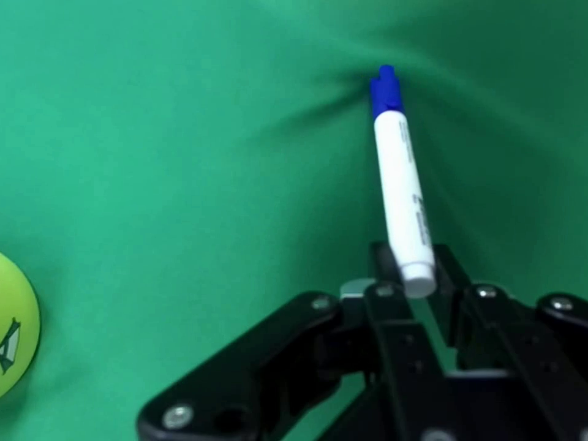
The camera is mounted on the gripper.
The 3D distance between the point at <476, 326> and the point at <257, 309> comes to 13.6 centimetres.
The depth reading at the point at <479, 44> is 24.2 centimetres.
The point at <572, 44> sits 24.3 centimetres from the camera.
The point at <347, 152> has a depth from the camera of 23.7 centimetres.
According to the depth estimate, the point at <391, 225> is 16.4 centimetres from the camera.
